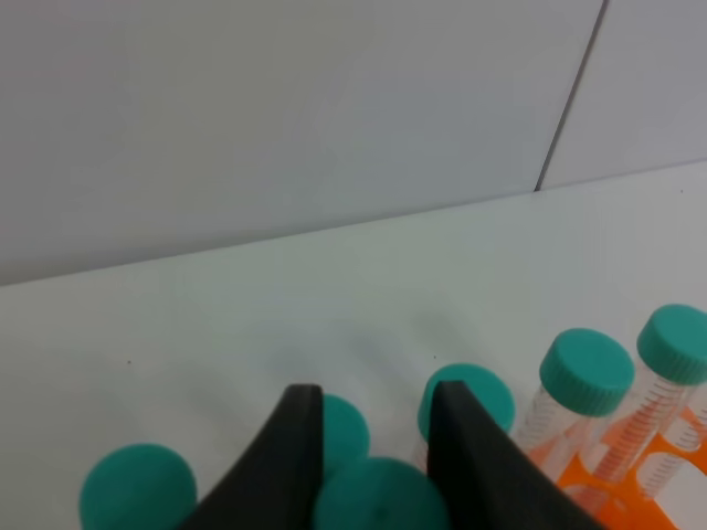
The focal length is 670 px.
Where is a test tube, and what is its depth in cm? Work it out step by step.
Pixel: (586, 369)
Edge pixels: (542, 383), (601, 422)
Size in pixels = sqrt((601 - 542)^2 + (422 - 383)^2) = 71 px
Actual size: about 2.0 cm
Distance = focal length * actual size / size in pixels = 670 * 2.0 / 71 = 18.9 cm
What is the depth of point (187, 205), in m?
0.378
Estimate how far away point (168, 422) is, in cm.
30.4
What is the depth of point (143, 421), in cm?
30.2
